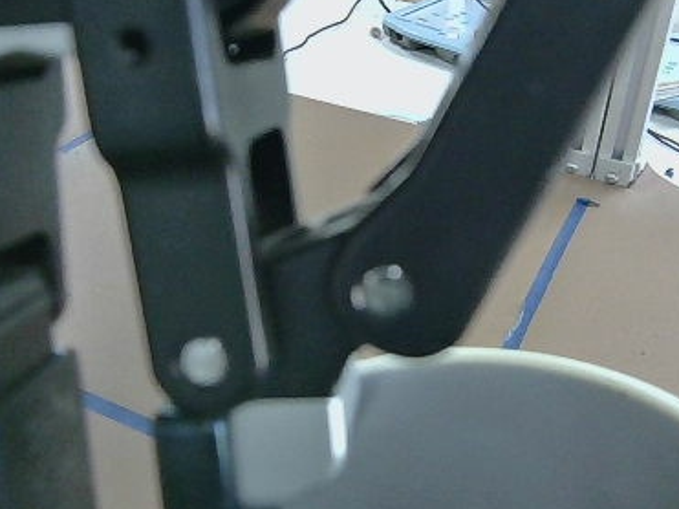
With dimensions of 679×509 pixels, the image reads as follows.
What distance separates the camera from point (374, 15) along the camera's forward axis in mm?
1277

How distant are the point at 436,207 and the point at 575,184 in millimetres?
612

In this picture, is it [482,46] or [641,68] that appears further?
[641,68]

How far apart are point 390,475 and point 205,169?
8.8 centimetres

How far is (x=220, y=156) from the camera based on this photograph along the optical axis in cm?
8.5

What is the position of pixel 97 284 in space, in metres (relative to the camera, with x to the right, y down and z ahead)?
(-0.155, 0.019, 0.553)

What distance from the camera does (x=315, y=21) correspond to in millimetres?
1249

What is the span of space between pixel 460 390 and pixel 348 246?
7.3 cm

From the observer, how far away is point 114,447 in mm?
443

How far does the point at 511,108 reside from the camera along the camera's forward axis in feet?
0.26

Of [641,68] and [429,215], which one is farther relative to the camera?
[641,68]

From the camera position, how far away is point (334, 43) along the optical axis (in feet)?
3.89

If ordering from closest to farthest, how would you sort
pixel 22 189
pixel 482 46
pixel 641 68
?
1. pixel 482 46
2. pixel 22 189
3. pixel 641 68

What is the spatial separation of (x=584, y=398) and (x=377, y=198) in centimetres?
7.3

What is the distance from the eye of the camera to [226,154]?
0.09m

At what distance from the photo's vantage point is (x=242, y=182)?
3.46 inches

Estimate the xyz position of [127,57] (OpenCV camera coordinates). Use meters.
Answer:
(-0.020, -0.019, 0.081)

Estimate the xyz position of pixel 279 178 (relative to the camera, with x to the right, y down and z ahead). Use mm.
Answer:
(-7, -9, 99)

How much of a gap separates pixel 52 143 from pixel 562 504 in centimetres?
10.5

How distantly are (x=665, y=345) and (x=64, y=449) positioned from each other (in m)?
0.48

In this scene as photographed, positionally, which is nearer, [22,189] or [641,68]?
[22,189]

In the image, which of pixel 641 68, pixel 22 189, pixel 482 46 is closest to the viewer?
pixel 482 46

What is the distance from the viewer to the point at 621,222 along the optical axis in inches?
24.89
